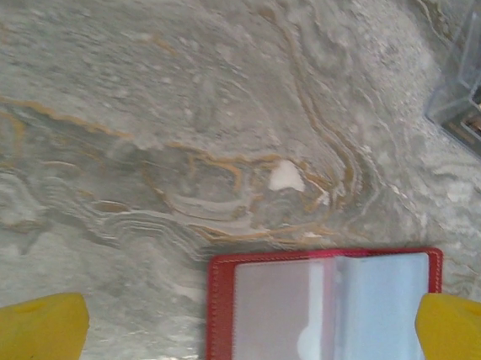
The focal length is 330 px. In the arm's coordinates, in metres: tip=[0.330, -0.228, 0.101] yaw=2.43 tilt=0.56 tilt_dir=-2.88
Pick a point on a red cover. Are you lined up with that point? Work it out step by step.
Red cover: pixel (221, 293)
Spot straight below the gripper: (197, 256)
Error right in the picture ~ 0.010 m
Error up in the picture ~ -0.018 m
Picture right, in the arm's axes = (cos(yaw), sin(yaw)) = (cos(2.43), sin(2.43)) = (-0.757, 0.653)
Picture up, in the arm's axes = (-sin(yaw), cos(yaw)) = (-0.653, -0.757)
Move = error right * picture right + error up * picture up = 0.010 * (-0.757, 0.653) + (-0.018) * (-0.653, -0.757) = (0.004, 0.020) m
Goal = tip + move = (0.330, -0.228) + (0.004, 0.020) = (0.334, -0.208) m
Distance to move = sqrt(0.004**2 + 0.020**2) = 0.02040 m
Lined up (within 0.02 m)? 0.02040 >= 0.02, so no
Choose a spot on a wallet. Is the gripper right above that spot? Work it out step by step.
Wallet: pixel (305, 320)
Spot straight below the gripper: (197, 256)
Error right in the picture ~ 0.060 m
Error up in the picture ~ -0.039 m
Picture right, in the arm's axes = (cos(yaw), sin(yaw)) = (cos(2.43), sin(2.43)) = (-0.757, 0.653)
Picture up, in the arm's axes = (-sin(yaw), cos(yaw)) = (-0.653, -0.757)
Move = error right * picture right + error up * picture up = 0.060 * (-0.757, 0.653) + (-0.039) * (-0.653, -0.757) = (-0.020, 0.069) m
Goal = tip + move = (0.330, -0.228) + (-0.020, 0.069) = (0.310, -0.159) m
Distance to move = sqrt((-0.020)**2 + 0.069**2) = 0.072 m
Lined up (within 0.02 m)? 0.072 >= 0.02, so no
